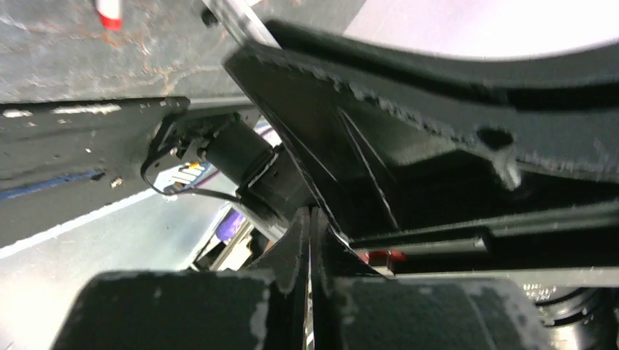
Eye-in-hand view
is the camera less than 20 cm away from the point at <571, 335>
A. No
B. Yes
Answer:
B
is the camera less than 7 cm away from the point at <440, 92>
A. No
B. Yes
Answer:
A
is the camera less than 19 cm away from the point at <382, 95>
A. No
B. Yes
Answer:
B
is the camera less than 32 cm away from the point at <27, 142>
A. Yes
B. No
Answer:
A
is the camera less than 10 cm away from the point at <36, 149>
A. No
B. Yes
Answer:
A
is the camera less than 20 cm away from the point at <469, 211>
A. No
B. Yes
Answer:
B
